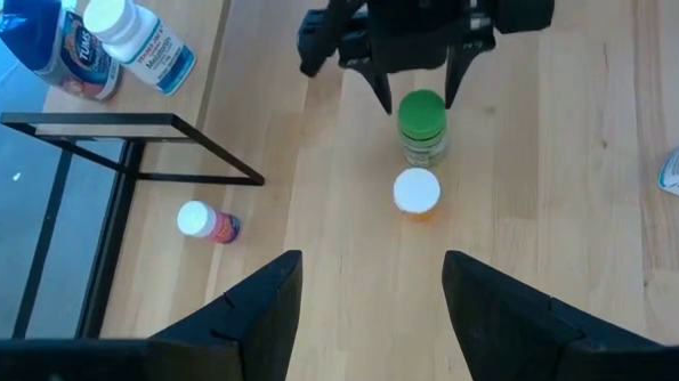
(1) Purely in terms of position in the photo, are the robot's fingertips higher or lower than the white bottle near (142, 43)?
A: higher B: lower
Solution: B
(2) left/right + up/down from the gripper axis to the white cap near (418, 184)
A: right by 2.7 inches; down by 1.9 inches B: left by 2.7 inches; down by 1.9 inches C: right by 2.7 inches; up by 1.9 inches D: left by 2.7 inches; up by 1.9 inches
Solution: A
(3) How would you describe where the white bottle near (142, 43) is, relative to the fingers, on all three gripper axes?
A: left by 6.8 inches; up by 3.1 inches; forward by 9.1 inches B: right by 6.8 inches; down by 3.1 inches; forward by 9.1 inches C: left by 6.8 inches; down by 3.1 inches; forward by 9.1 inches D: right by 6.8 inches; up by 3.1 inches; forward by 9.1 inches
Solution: A
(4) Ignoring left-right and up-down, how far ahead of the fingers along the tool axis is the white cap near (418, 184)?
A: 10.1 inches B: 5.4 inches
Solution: A
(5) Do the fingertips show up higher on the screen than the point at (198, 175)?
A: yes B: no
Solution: B
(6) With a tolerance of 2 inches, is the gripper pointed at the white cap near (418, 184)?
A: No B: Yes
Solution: A
